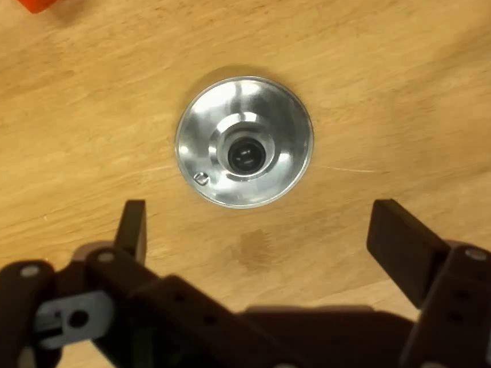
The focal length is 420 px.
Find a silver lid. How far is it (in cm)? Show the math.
Position in the image: (244, 141)
Edge pixels: (198, 191), (290, 92)
Size in the image = √((290 − 198)² + (191 − 92)²) = 135 px
Actual size ≈ 9.4 cm
Depth = focal length × actual size ÷ size in the image = 420 × 9.4 ÷ 135 = 29.2 cm
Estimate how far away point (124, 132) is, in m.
0.301
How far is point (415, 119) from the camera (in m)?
0.294
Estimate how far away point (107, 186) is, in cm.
31.7
